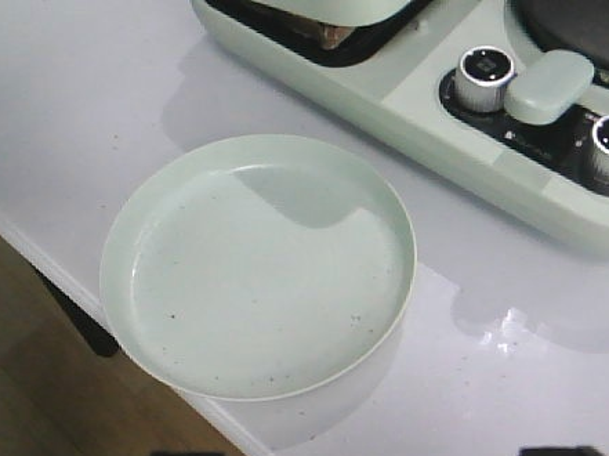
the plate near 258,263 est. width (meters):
0.185
